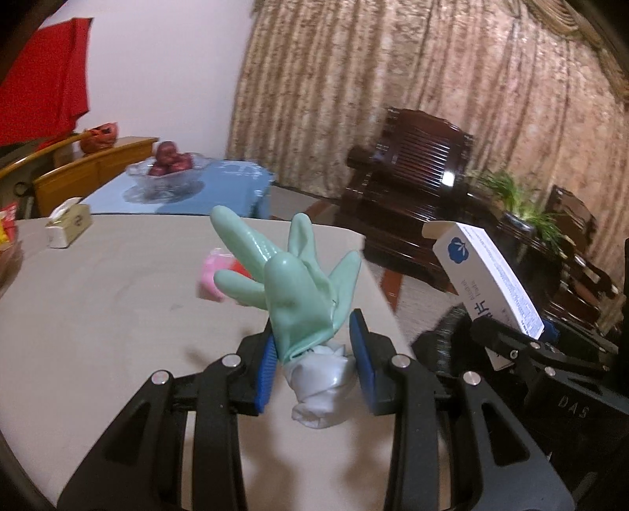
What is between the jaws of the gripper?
A mint-green hand-shaped object with a white base

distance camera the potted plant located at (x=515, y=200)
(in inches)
46.5 inches

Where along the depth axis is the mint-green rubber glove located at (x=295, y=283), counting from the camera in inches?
3.9 inches

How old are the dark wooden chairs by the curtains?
Can't tell from the photo

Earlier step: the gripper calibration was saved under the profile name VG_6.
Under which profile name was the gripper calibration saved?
The gripper calibration was saved under the profile name VG_6.

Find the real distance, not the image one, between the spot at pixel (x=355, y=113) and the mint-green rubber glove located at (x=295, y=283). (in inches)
84.2 inches

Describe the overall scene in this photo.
A black gripper is in the foreground over a pale tabletop in a room that looks like a home. Behind it are a bowl of dark red fruit on a blue-covered surface, dark wooden chairs, a green plant and long patterned curtains. A red cloth hangs at the upper left, and a white box stands at the right.

